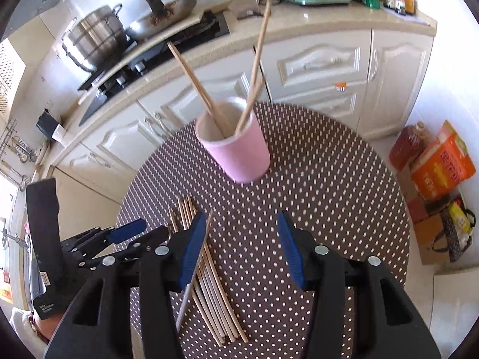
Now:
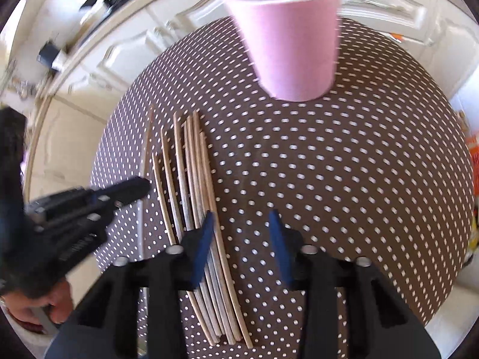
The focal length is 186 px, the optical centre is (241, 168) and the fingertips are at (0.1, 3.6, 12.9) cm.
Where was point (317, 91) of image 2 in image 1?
[259, 173]
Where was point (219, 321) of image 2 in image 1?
[221, 325]
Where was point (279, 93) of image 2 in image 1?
[236, 180]
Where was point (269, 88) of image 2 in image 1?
[231, 177]
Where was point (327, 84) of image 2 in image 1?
[265, 167]
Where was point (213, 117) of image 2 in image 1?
[201, 197]
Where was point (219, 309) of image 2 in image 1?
[220, 315]
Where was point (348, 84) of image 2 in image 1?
[283, 162]
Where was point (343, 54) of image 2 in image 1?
[280, 137]
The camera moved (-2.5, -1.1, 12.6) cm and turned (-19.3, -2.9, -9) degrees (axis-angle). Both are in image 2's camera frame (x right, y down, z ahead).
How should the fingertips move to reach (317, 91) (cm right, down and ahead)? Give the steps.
Match in image 1: (259, 173)
Lens distortion: too large to triangulate
Estimated depth ≈ 15.1 cm
Right of the camera ≈ 6.9 cm
Down from the camera ≈ -7.1 cm
From the fingertips = (right, down, depth) - fingertips = (6.9, -7.1, 15.1) - (0.1, 3.6, 12.9) = (6.8, -10.7, 2.2) cm
Between the fingers? no
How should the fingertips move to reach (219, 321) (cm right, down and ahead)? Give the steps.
Match in image 1: (221, 325)
Lens distortion: too large to triangulate
Estimated depth ≈ 14.3 cm
Right of the camera ≈ -2.3 cm
Down from the camera ≈ 16.1 cm
From the fingertips = (right, down, depth) - fingertips = (-2.3, 16.1, 14.3) - (0.1, 3.6, 12.9) = (-2.4, 12.5, 1.4) cm
Between the fingers? no
